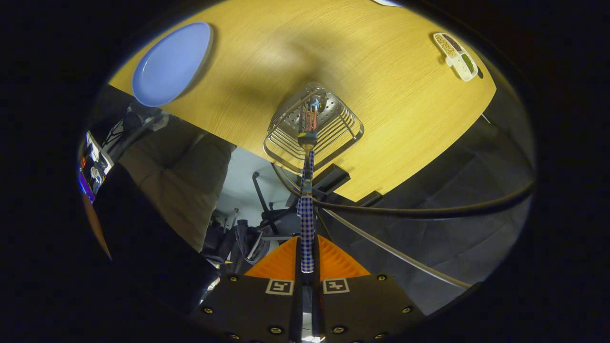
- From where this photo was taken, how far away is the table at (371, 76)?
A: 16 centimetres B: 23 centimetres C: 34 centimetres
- A
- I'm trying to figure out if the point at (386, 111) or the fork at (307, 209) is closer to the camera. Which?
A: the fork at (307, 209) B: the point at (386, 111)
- A
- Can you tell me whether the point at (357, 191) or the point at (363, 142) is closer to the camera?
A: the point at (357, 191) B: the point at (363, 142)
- B
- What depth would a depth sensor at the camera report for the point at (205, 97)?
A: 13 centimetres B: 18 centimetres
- B
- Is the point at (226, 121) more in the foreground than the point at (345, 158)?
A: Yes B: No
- A
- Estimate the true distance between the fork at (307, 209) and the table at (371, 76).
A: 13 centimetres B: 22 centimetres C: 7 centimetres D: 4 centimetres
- B
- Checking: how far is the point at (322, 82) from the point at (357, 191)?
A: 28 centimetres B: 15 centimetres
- A
